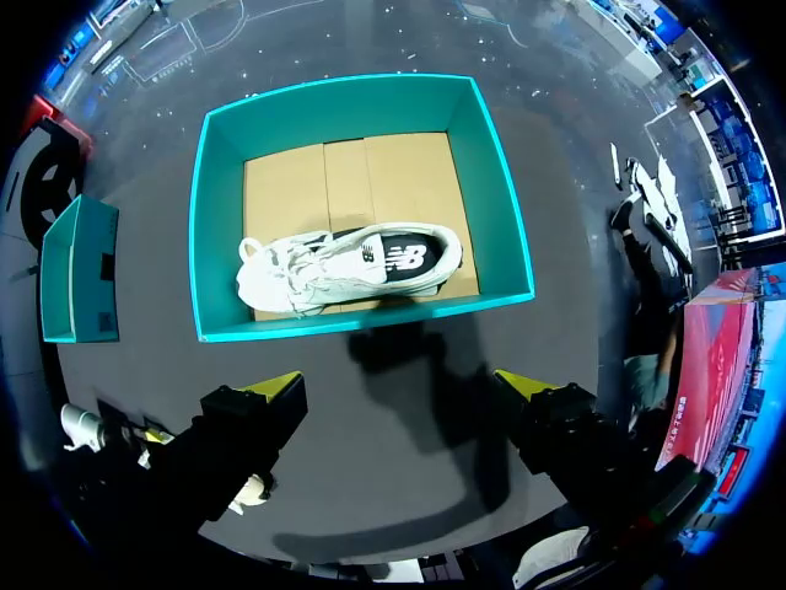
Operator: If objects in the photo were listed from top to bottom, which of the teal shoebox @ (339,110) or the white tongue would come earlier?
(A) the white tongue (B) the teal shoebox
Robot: B
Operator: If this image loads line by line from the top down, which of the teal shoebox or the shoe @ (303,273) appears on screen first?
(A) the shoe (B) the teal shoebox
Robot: B
